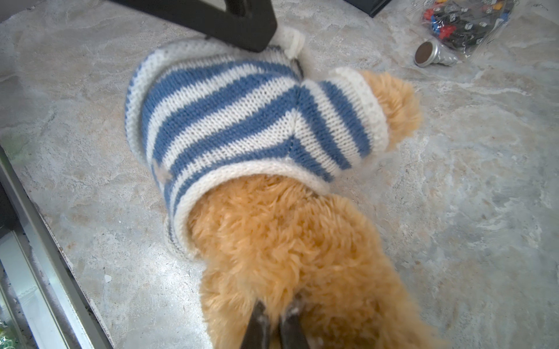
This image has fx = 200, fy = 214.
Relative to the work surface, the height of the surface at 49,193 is 0.0 centimeters.
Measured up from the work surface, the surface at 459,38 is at 1.7 centimeters.
